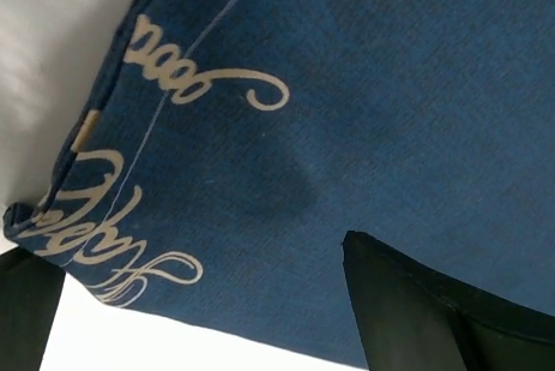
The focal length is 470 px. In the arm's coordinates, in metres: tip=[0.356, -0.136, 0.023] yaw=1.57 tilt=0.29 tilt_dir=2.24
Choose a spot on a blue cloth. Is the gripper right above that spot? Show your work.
Blue cloth: pixel (375, 65)
Going straight down, the gripper lands at: (200, 233)
Offset right in the image ≈ 0.049 m
Offset up in the image ≈ 0.053 m
Image right, in the arm's axes = (cos(yaw), sin(yaw)) = (cos(1.57), sin(1.57)) = (0.001, 1.000)
Image up, in the arm's axes = (-sin(yaw), cos(yaw)) = (-1.000, 0.001)
Move = offset right × image right + offset up × image up = 0.049 × (0.001, 1.000) + 0.053 × (-1.000, 0.001) = (-0.053, 0.049) m
Goal = tip + move = (0.356, -0.136) + (-0.053, 0.049) = (0.303, -0.087) m
Length of the move = √((-0.053)² + 0.049²) = 0.072 m
Lined up (within 0.02 m)? 0.072 ≥ 0.02, so no
